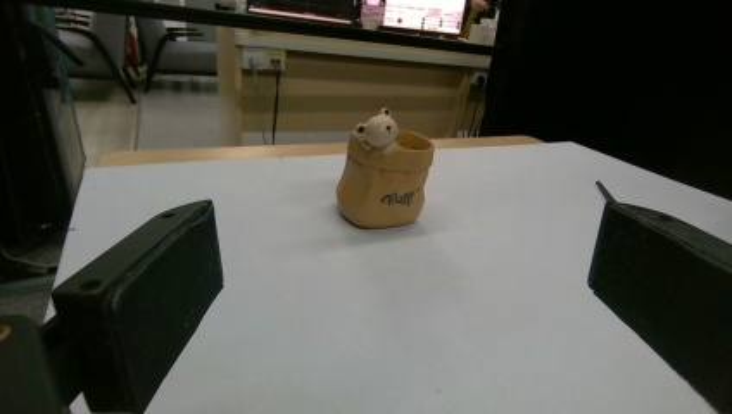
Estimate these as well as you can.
[INFO] line length the tan pot near [385, 185] to the white desk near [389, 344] (centimeters): 14.1
[INFO] nearer of the tan pot and the white desk: white desk
[INFO] the tan pot - width (centimeters): 7.5
